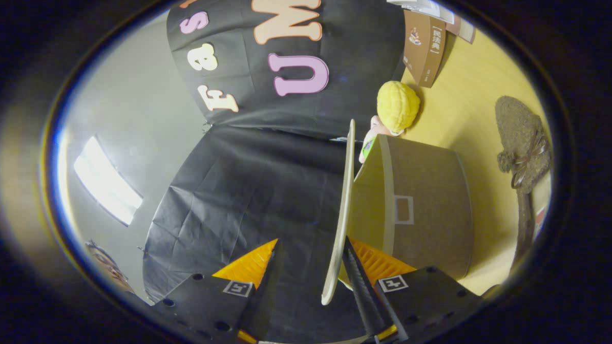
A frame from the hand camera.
range to the storage box @ <421, 209> (inches): 6.3
the doll @ <395, 109> observed depth (inches): 14.7
point <233, 60> vs point <294, 271> farther: point <233, 60>
point <196, 180> depth from viewpoint (inches): 36.3
